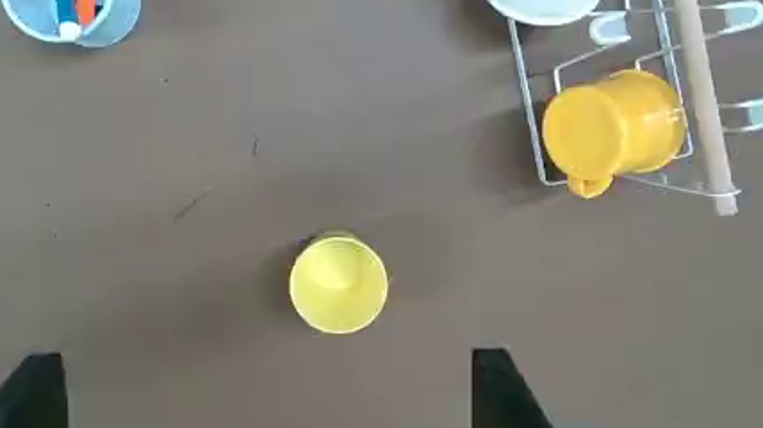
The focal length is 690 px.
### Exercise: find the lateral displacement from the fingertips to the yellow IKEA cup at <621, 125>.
The side offset from the fingertips to the yellow IKEA cup at <621, 125> works out to 8.3 inches to the right.

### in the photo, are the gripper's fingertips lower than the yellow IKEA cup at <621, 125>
Yes.

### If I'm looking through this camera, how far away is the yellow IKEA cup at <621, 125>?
By my estimate, the yellow IKEA cup at <621, 125> is 17.8 inches from the camera.

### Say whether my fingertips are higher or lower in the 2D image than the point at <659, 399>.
The fingertips are higher in the 2D image.

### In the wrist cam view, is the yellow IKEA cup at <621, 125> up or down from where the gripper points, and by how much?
In the wrist camera image, the vertical offset of the yellow IKEA cup at <621, 125> from the gripper's pointing line is 0.4 inches up.

